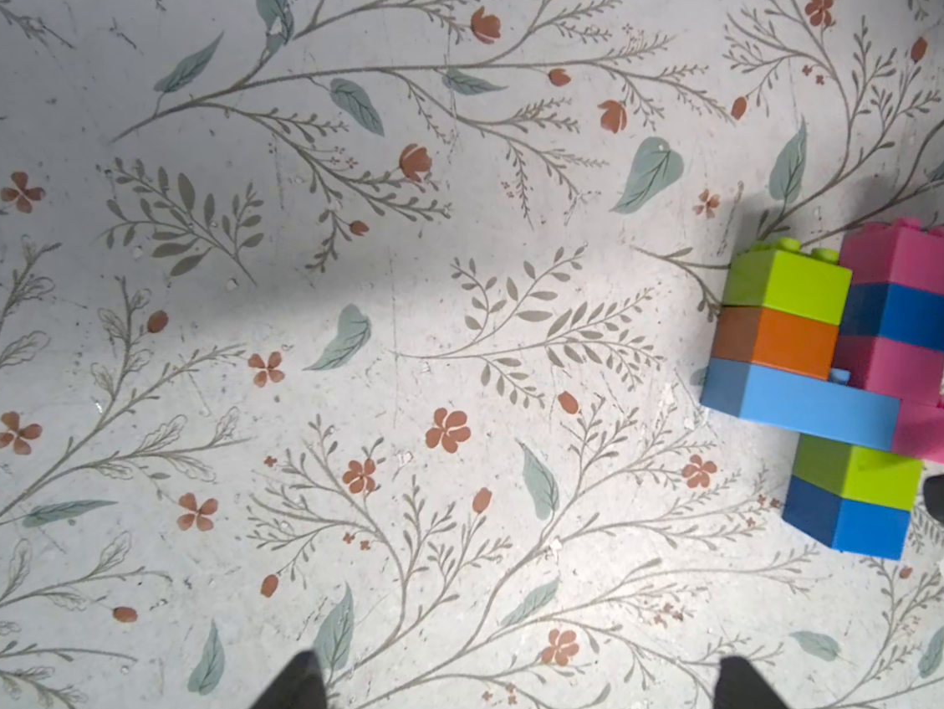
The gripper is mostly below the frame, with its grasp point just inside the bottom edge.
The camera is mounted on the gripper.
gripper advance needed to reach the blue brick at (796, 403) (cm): 11.4
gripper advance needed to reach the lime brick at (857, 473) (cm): 10.9
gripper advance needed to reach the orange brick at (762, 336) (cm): 12.1
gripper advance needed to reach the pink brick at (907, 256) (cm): 14.0
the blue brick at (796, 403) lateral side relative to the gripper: right
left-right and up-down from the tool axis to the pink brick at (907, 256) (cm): right: 13.6, up: 2.9
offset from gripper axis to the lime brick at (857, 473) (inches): right: 4.7, down: 1.6
